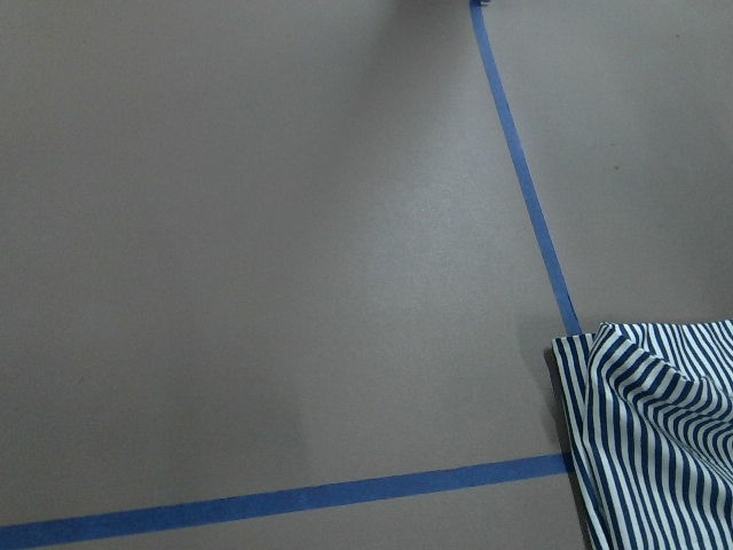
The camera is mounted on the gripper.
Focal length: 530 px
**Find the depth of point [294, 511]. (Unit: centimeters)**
24.7 cm

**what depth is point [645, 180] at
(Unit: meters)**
0.375 m

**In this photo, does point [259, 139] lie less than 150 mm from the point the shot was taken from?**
Nope

